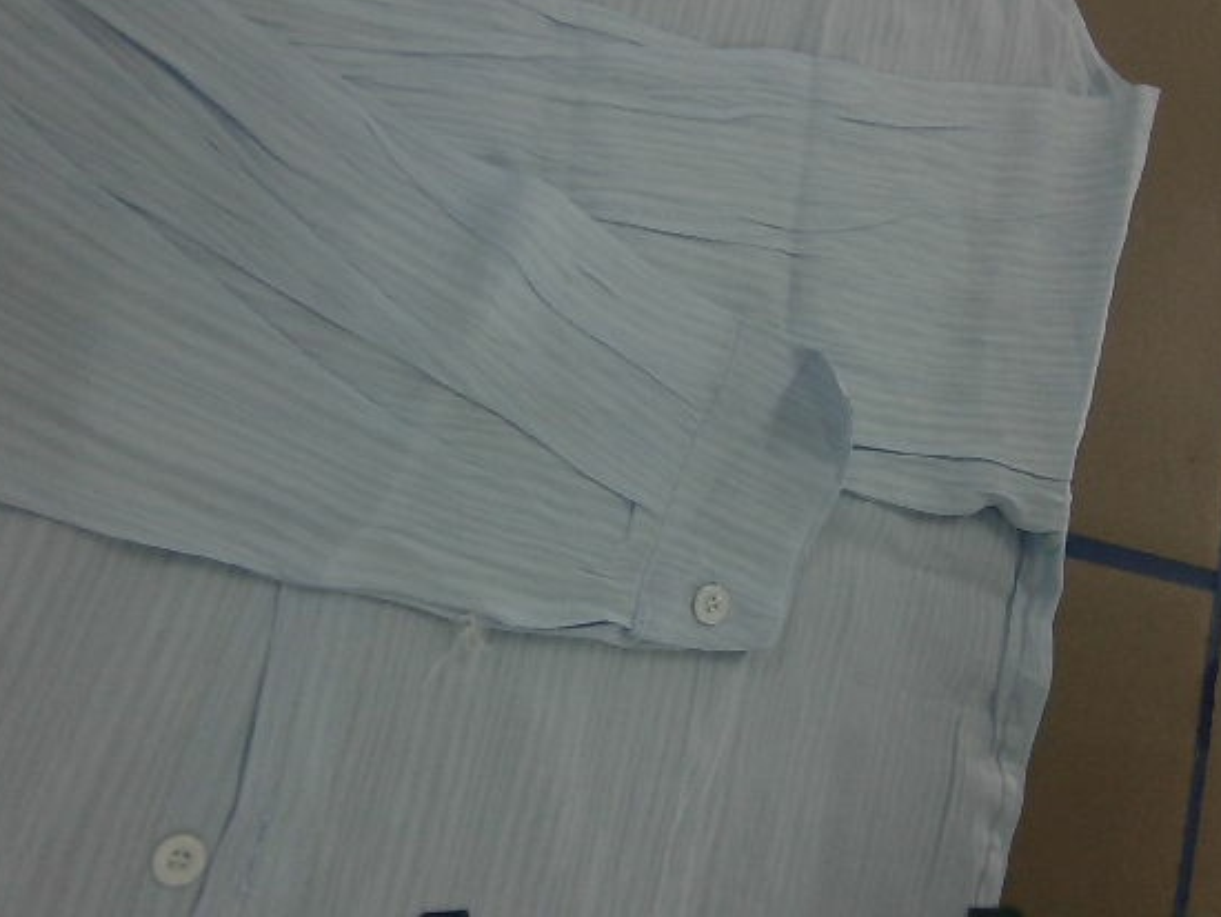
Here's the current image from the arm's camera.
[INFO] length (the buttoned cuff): 0.105 metres
